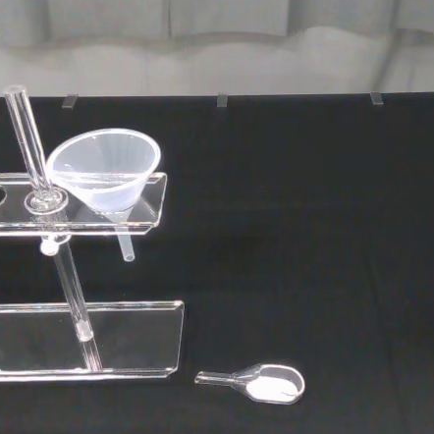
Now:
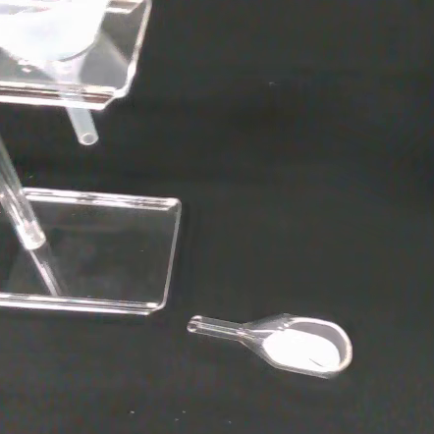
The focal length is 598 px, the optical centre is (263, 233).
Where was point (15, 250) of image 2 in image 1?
[72, 343]
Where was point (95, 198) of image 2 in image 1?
[124, 306]
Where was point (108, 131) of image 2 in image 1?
[129, 262]
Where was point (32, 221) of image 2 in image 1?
[86, 321]
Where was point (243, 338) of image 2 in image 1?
[232, 383]
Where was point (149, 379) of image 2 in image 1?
[170, 415]
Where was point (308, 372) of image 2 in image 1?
[277, 402]
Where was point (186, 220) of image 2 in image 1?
[188, 315]
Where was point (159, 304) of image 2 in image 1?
[174, 368]
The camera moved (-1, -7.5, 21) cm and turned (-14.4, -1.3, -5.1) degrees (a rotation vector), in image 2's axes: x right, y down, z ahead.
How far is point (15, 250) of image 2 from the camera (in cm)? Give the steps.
In image 1: (72, 343)
Lens distortion: small
With the camera's turn undone = (72, 343) rotated by (14.4, 1.3, 5.1) degrees = (87, 175)
Shift in y = 175 − 250 = -75 px
Pixels from centre = 175 − 233 = -58 px
Depth = (focal length × move down − pixels from centre × move ahead) ÷ shift = (598 × (-7.5) − (-58) × 21) ÷ (-75) = (-4485 − (-1218)) ÷ (-75) = -3267 ÷ (-75) = 43.6 cm
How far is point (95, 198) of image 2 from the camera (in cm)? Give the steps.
In image 1: (124, 306)
Lens distortion: small
With the camera's turn undone = (124, 306) rotated by (14.4, 1.3, 5.1) degrees = (139, 143)
Shift in y = 143 − 198 = -55 px
Pixels from centre = 143 − 233 = -90 px
Depth = (focal length × move down − pixels from centre × move ahead) ÷ shift = (598 × (-7.5) − (-90) × 21) ÷ (-55) = (-4485 − (-1890)) ÷ (-55) = -2595 ÷ (-55) = 47.2 cm
